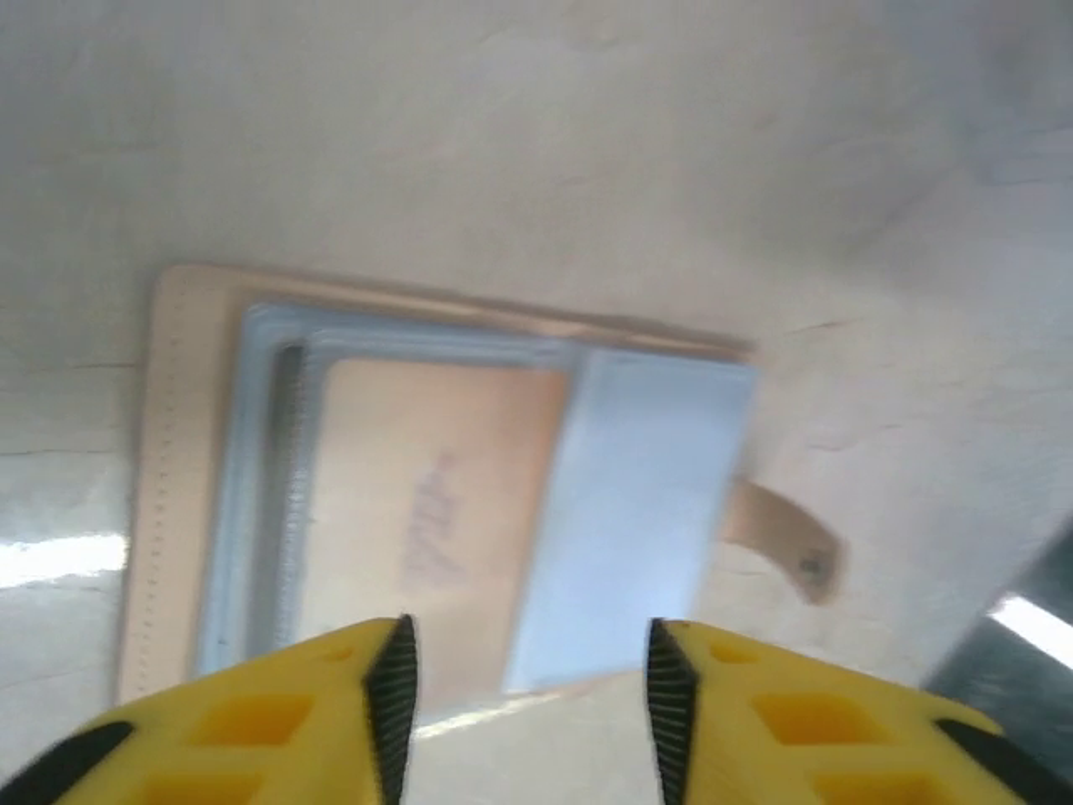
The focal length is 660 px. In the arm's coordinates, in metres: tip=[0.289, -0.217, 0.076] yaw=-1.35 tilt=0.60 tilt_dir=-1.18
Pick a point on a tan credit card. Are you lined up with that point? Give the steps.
Tan credit card: pixel (433, 451)
Going straight down, the gripper lands at: (387, 504)
Gap right in the picture: about 0.011 m
Gap up in the picture: about 0.009 m
Picture right, in the arm's axes = (cos(yaw), sin(yaw)) = (cos(-1.35), sin(-1.35)) = (0.219, -0.976)
Picture up, in the arm's axes = (-sin(yaw), cos(yaw)) = (0.976, 0.219)
Move = gap right * picture right + gap up * picture up = 0.011 * (0.219, -0.976) + 0.009 * (0.976, 0.219) = (0.011, -0.009) m
Target = tip + move = (0.289, -0.217) + (0.011, -0.009) = (0.300, -0.226) m
Length of the move = sqrt(0.011^2 + (-0.009)^2) = 0.014 m
Lined up (within 0.02 m)? 0.014 < 0.02, so yes
